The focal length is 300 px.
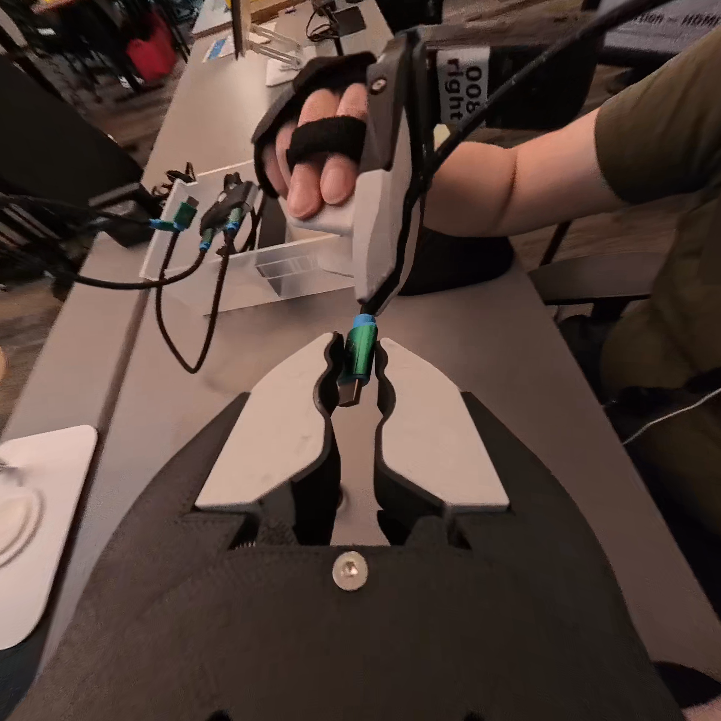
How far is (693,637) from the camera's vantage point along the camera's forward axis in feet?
0.71

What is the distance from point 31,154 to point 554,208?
3.575ft

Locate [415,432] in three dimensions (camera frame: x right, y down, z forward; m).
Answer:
(0.015, 0.019, 0.080)

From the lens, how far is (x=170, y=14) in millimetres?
3229

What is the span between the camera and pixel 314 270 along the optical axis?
0.40 metres

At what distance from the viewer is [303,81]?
6.37 inches

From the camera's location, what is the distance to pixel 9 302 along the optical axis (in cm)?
186.7

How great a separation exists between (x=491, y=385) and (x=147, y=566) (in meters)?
0.33

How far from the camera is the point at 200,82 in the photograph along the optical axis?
3.437 ft

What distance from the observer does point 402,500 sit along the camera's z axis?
7.0cm

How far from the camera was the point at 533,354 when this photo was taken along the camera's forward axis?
34.1 cm

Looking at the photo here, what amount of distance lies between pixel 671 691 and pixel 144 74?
5169mm

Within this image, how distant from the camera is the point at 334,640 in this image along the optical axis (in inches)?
1.68

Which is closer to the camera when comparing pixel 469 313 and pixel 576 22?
pixel 576 22

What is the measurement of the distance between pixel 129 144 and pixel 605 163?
3.66 m

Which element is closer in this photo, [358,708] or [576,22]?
[358,708]

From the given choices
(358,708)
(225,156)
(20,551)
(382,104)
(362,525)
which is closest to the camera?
(358,708)

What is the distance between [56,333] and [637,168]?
823mm

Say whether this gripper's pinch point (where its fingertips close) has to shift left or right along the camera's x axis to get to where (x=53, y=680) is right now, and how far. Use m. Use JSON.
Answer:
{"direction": "left", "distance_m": 0.043}

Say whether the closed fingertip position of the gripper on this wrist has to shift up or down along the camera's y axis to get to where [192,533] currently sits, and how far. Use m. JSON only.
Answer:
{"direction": "down", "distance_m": 0.043}

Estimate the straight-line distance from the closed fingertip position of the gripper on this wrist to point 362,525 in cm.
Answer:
22.4

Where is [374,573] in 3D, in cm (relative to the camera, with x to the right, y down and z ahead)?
(0.2, 3.5, 5.0)

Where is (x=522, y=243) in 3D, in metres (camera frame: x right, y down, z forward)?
(0.697, -0.505, 1.302)

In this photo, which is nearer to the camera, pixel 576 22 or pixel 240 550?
pixel 240 550

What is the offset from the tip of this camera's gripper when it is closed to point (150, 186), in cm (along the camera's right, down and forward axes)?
(-53.1, -43.3, 62.3)

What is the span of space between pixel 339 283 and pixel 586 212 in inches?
11.95

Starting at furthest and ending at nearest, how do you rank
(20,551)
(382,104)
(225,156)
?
(225,156) > (20,551) > (382,104)
